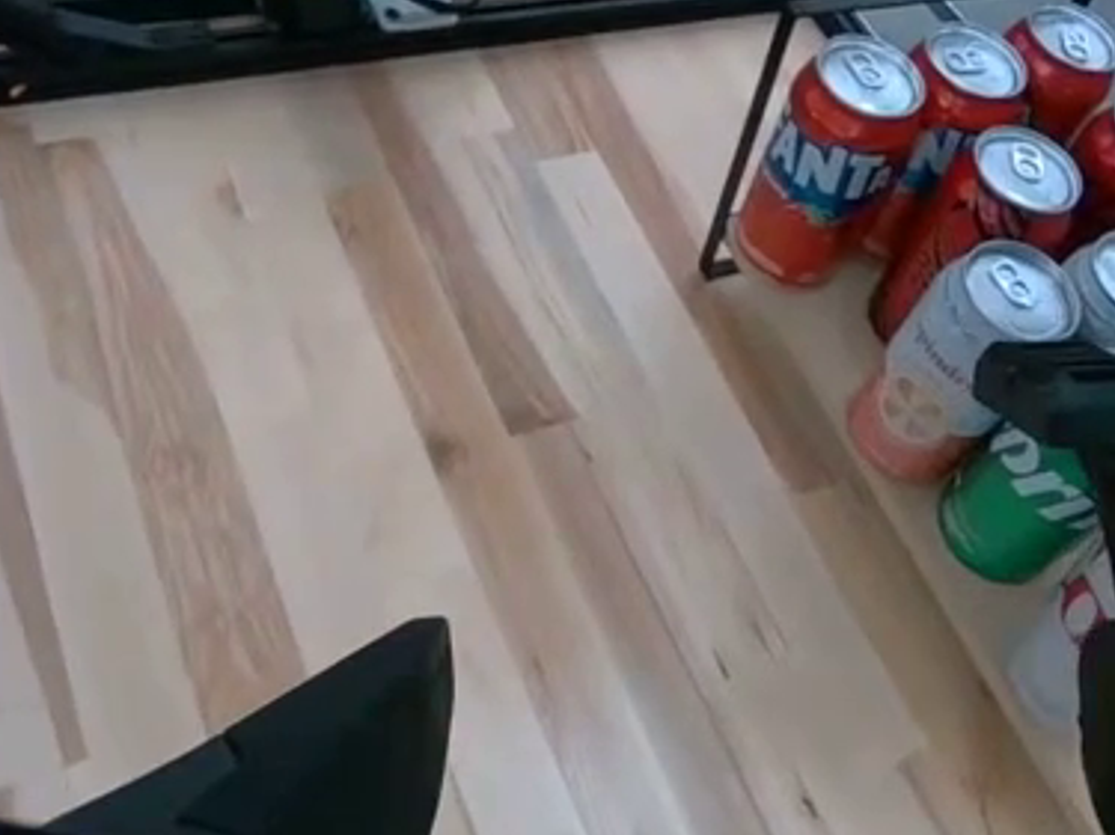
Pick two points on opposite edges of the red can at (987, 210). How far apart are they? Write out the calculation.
Real size ≈ 9.3 cm
Edges: (895, 255), (1074, 169)
Size in the image = √((1074 - 895)² + (255 - 169)²) = 199 px
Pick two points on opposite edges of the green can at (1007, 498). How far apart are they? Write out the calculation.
Real size ≈ 5.8 cm
Edges: (969, 460), (1059, 550)
Size in the image = √((1059 - 969)² + (550 - 460)²) = 127 px
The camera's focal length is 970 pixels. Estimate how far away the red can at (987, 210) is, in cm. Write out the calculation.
Depth = focal length × real size / size in the image = 970 × 9.3 / 199 = 45.3 cm
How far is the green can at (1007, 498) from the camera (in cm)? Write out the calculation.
Depth = focal length × real size / size in the image = 970 × 5.8 / 127 = 44.3 cm
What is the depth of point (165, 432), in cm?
46.5
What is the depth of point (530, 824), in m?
0.419
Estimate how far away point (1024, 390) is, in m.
0.302
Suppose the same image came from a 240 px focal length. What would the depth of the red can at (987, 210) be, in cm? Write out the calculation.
Depth = focal length × real size / size in the image = 240 × 9.3 / 199 = 11.2 cm
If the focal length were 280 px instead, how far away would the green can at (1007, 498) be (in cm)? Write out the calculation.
Depth = focal length × real size / size in the image = 280 × 5.8 / 127 = 12.8 cm
